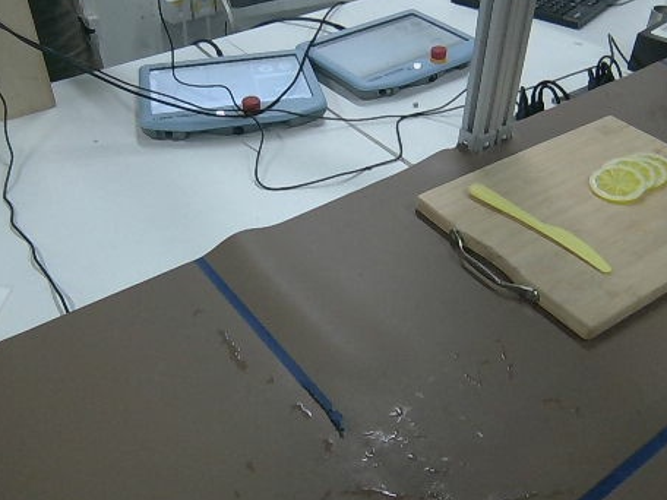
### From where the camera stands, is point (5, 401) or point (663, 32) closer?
Point (5, 401)

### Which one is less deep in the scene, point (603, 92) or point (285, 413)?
Point (285, 413)

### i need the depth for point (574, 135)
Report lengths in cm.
Around 85.0 cm

